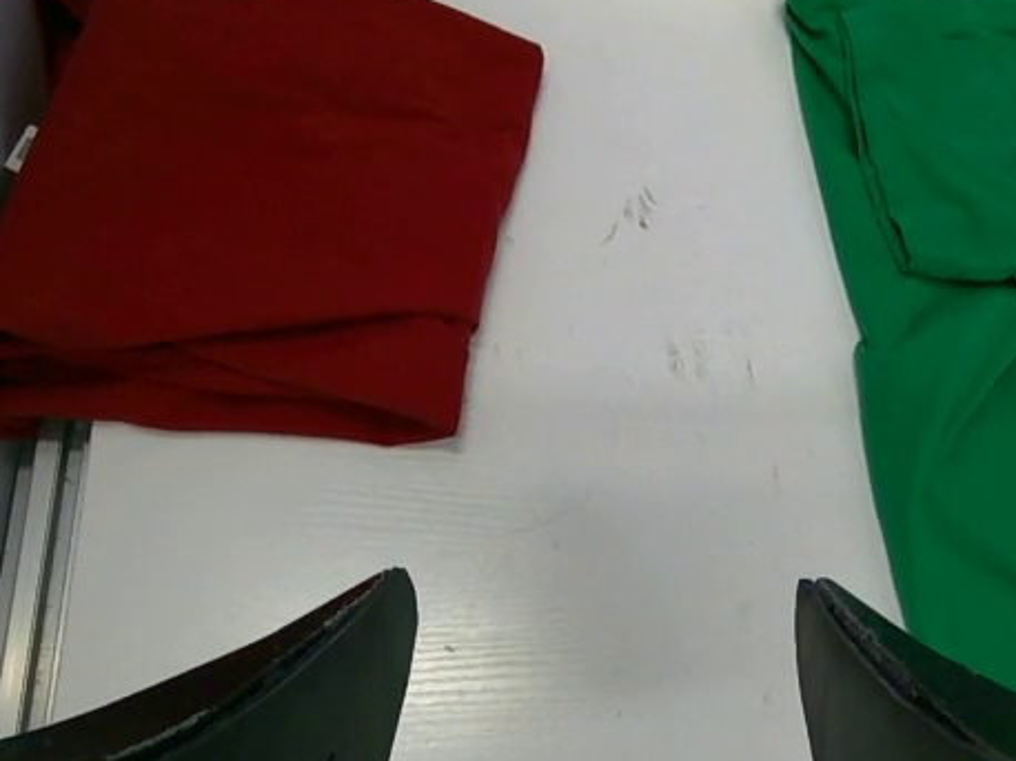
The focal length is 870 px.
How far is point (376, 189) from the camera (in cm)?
39.5
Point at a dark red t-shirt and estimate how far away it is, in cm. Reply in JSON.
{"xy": [242, 198], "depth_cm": 37.7}
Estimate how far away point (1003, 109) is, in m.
0.51
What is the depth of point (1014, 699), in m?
0.09
